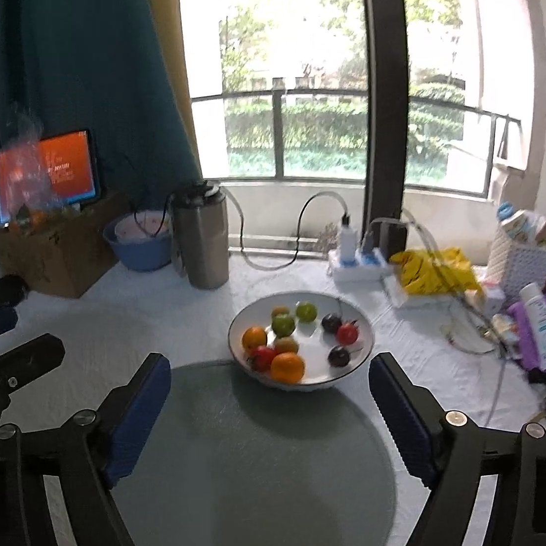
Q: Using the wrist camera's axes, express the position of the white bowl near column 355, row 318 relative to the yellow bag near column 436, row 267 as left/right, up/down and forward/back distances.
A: 5.3 inches left, 2.8 inches down, 0.5 inches back
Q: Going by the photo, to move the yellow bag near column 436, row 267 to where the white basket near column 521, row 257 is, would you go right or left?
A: right
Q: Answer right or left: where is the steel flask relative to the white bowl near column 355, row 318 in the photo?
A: left
